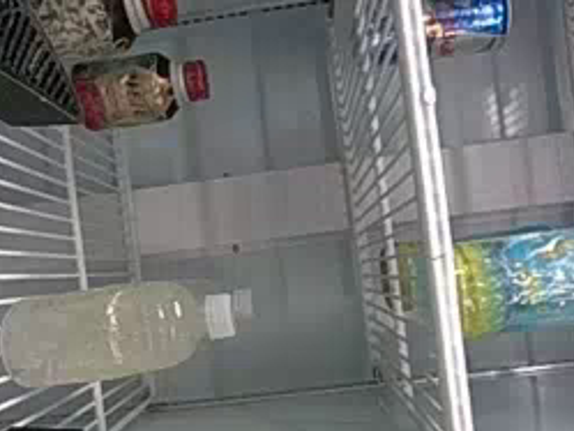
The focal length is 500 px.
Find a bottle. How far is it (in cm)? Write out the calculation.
Position in the image: (116, 330)
Edges: (120, 287), (133, 373)
Span in pixels = √((133 - 120)² + (373 - 287)²) = 87 px
Actual span ≈ 5.8 cm
Distance = focal length × actual span / span in pixels = 500 × 5.8 / 87 = 33.3 cm
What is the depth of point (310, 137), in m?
0.633
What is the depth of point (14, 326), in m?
0.324
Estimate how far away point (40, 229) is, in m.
0.614
